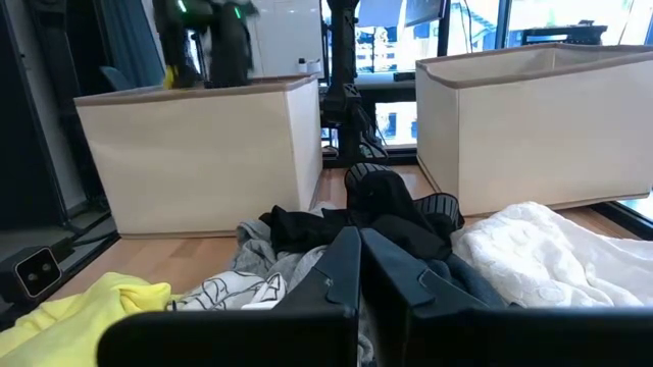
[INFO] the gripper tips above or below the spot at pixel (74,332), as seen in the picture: Above.
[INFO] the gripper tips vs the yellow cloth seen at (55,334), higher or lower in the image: Higher.
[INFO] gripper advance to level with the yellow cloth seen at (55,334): 90 millimetres.
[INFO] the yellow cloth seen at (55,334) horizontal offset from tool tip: Left by 212 millimetres.
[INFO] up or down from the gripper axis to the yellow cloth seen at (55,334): Down.
